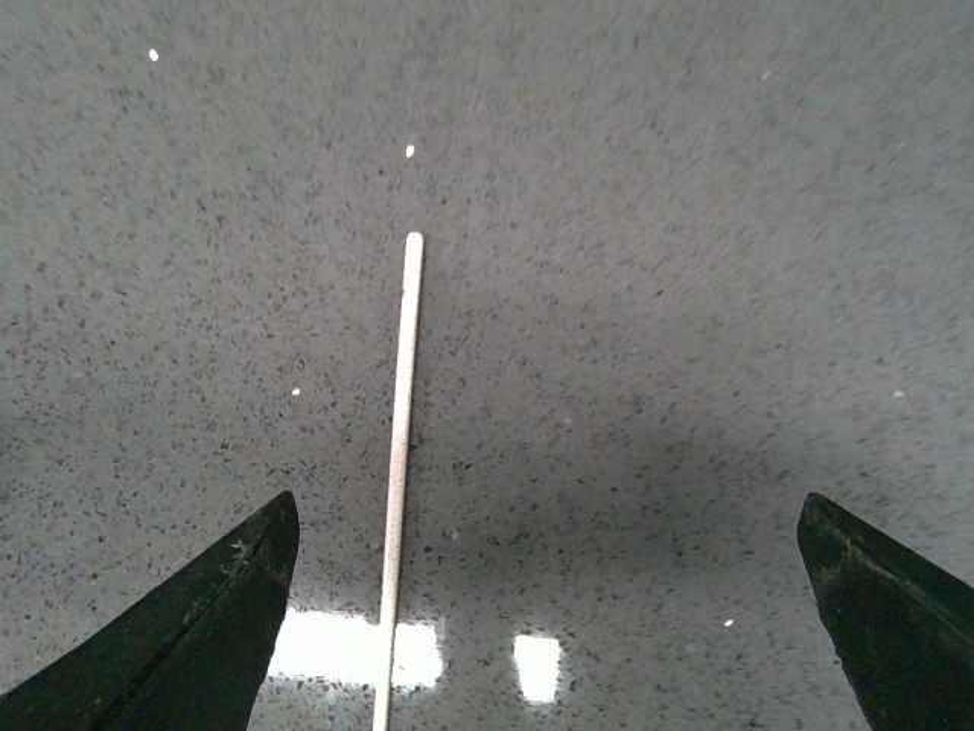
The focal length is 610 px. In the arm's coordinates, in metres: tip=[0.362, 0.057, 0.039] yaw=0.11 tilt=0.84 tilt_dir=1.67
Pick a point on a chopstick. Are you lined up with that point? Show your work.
Chopstick: pixel (397, 457)
Where the gripper would land if lowered vertically: (500, 543)
Gap right in the picture ≈ -0.041 m
Gap up in the picture ≈ 0.031 m
Picture right, in the arm's axes = (cos(yaw), sin(yaw)) = (cos(0.11), sin(0.11)) = (0.994, 0.110)
Picture up, in the arm's axes = (-sin(yaw), cos(yaw)) = (-0.110, 0.994)
Move = gap right · picture right + gap up · picture up = -0.041 · (0.994, 0.110) + 0.031 · (-0.110, 0.994) = (-0.044, 0.026) m
Goal = tip + move = (0.362, 0.057) + (-0.044, 0.026) = (0.318, 0.083) m
Distance to move = √((-0.044)² + 0.026²) = 0.051 m
Lined up (within 0.02 m)? 0.051 ≥ 0.02, so no
